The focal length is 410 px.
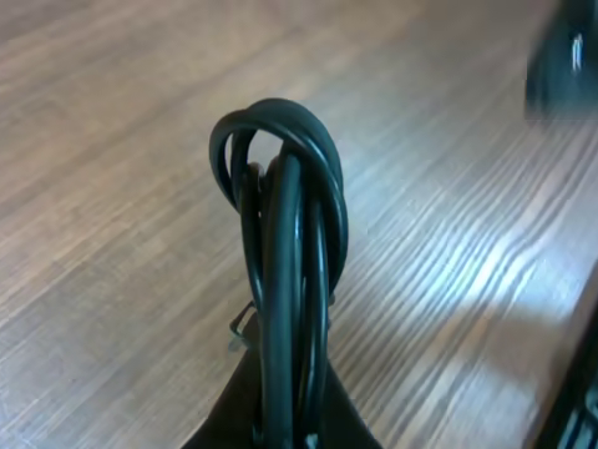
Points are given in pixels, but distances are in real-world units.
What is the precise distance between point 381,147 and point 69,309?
275 millimetres

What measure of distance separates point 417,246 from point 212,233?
176 millimetres

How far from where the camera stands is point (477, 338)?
0.349 meters

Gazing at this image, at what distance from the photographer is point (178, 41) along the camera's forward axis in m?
0.318

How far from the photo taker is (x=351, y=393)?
0.295 meters

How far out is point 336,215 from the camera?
0.262 ft

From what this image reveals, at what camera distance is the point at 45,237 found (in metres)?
0.247

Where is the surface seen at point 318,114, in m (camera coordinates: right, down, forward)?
(0.016, -0.095, 0.348)

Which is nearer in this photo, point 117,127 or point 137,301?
point 137,301

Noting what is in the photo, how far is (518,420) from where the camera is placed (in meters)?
0.343

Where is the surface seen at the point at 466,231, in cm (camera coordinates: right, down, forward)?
(15.4, 0.6, 37.6)

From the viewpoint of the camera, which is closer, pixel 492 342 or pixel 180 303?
pixel 180 303

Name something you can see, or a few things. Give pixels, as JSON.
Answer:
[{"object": "looped cables", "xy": [282, 187]}]

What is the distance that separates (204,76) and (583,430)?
424 mm

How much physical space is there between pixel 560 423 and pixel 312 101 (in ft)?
1.125

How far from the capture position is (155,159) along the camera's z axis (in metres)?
0.286

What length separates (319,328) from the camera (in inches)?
2.95

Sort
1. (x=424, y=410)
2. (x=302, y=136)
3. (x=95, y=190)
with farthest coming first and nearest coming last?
(x=424, y=410) > (x=95, y=190) > (x=302, y=136)
